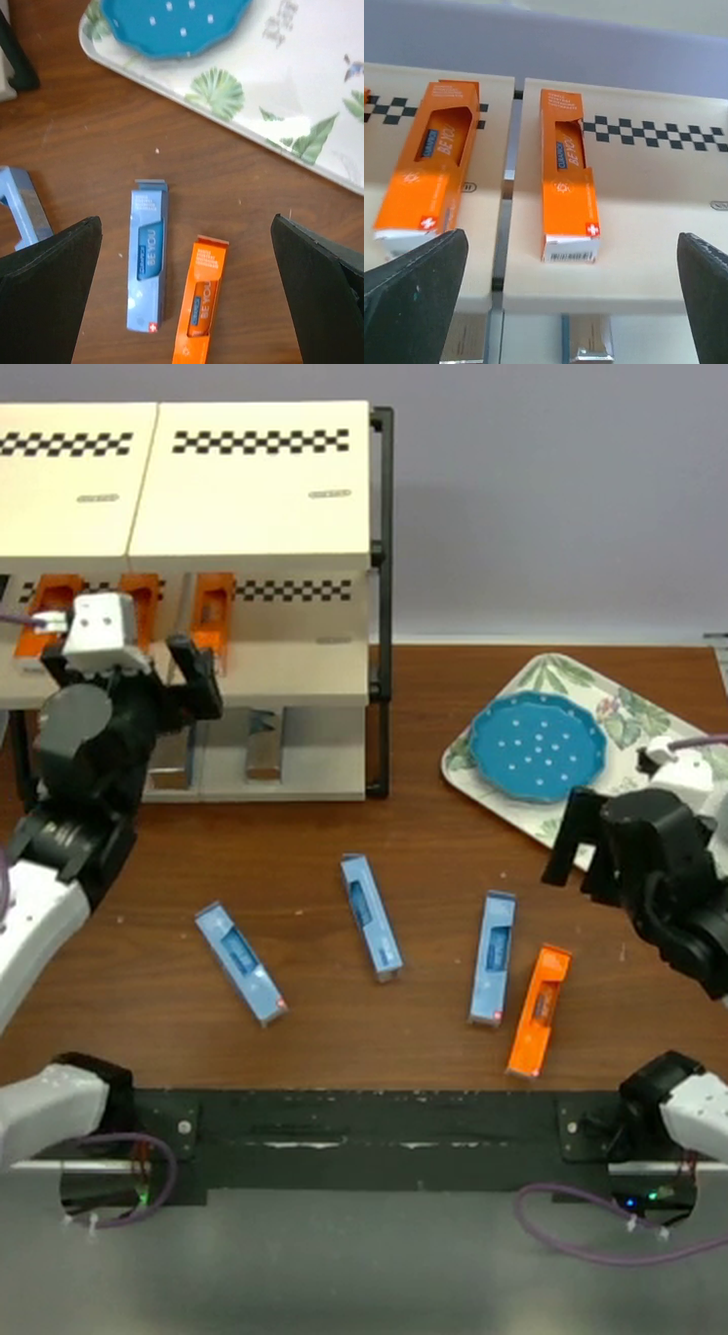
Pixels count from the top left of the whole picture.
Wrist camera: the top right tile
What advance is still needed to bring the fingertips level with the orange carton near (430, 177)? 0.084m
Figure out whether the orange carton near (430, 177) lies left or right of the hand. Left
